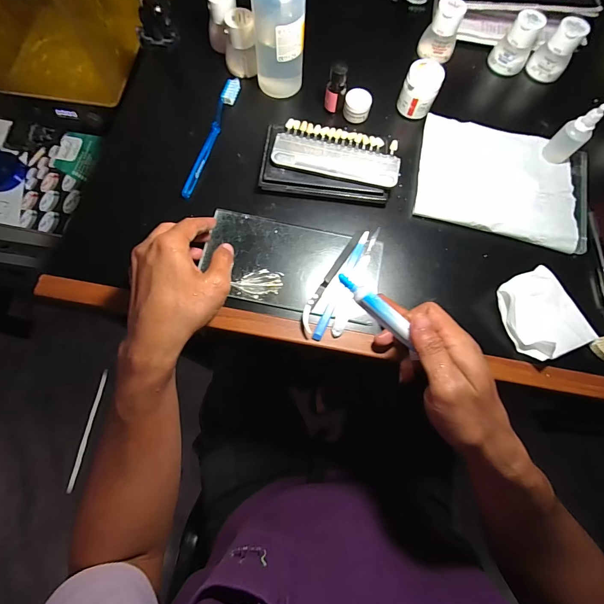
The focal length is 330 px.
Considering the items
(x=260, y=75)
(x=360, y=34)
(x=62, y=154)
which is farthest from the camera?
(x=62, y=154)

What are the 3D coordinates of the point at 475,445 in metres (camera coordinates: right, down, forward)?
(0.128, 0.105, 0.249)

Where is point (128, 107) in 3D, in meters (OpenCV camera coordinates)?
(-0.254, -0.285, 0.474)

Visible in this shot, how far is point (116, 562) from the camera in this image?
11.22 inches

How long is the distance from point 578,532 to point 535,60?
578mm

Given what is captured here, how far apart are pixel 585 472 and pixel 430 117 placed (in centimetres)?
116.2

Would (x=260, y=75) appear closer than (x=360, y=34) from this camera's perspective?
Yes

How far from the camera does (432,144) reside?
0.418 metres

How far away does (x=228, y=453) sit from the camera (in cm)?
55.1

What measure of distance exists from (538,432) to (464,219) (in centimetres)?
104.9

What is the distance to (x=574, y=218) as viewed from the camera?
1.298 feet

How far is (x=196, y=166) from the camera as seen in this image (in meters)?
0.399

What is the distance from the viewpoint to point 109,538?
0.285m

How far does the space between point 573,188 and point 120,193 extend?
0.604m

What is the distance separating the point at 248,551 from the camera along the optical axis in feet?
1.003

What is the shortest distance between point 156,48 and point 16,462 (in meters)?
1.286

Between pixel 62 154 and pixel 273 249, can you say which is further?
pixel 62 154

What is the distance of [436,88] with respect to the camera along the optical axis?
40.6cm

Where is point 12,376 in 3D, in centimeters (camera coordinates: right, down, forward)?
(-94.5, 23.9, 108.3)

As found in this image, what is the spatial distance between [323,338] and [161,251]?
0.182 m

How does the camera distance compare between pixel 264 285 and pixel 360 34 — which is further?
pixel 360 34

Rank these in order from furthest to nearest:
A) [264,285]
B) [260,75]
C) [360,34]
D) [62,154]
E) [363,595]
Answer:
[62,154], [360,34], [260,75], [264,285], [363,595]

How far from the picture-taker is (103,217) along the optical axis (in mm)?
460
